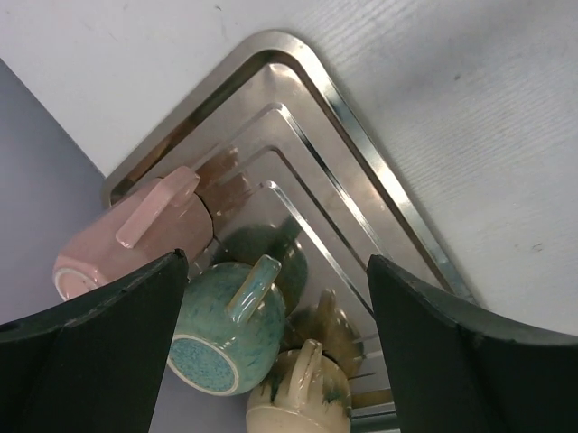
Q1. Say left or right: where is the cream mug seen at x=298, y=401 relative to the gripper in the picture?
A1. right

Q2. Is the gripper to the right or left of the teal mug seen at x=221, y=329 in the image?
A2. right

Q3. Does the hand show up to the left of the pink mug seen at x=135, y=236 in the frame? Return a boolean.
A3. false

